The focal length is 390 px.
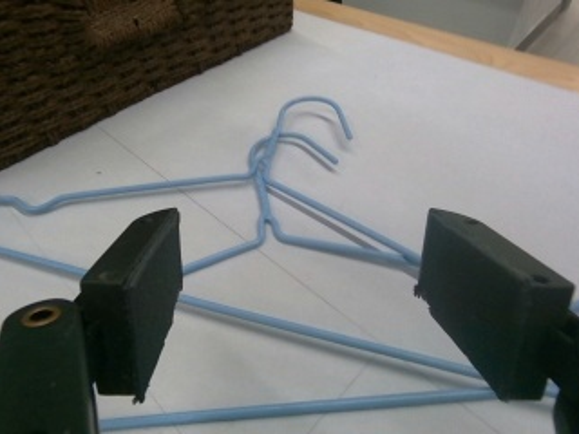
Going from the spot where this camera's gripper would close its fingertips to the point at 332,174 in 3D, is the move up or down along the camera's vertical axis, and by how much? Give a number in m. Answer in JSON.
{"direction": "up", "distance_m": 0.036}

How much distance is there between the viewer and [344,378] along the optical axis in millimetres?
181

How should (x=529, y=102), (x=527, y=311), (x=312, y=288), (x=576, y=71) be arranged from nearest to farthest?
(x=527, y=311) < (x=312, y=288) < (x=529, y=102) < (x=576, y=71)

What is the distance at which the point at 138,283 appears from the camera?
6.8 cm

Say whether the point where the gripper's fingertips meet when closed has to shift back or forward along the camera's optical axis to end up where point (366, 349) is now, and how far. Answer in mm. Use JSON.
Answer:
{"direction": "forward", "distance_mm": 77}

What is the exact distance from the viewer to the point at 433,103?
337 mm

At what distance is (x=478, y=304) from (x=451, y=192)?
0.640ft

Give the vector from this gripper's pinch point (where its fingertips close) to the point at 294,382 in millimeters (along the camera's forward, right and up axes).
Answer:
(66, 0, -69)

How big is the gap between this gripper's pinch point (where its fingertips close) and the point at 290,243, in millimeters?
122

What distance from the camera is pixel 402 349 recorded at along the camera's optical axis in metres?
0.189

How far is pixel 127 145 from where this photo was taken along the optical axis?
11.90 inches

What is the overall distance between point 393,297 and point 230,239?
98mm

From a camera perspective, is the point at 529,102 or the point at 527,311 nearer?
the point at 527,311

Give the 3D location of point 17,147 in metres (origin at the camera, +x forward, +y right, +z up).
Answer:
(0.282, -0.205, 0.052)

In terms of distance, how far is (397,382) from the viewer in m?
0.180

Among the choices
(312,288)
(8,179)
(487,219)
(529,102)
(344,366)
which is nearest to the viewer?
(344,366)

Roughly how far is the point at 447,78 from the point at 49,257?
1.153 feet

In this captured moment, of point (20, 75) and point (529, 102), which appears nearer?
point (20, 75)

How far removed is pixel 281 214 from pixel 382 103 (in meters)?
0.152

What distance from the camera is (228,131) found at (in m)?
0.313

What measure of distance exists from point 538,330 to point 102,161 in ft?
0.956

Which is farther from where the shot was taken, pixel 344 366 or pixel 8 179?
pixel 8 179

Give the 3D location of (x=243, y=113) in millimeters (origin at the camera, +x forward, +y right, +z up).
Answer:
(332, -39, 88)

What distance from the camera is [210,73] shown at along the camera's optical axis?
0.380 meters

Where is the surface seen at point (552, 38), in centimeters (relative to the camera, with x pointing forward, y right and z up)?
(185.1, 119.3, 81.1)

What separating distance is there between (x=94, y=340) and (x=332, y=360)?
14.0cm

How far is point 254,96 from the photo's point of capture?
34.8 centimetres
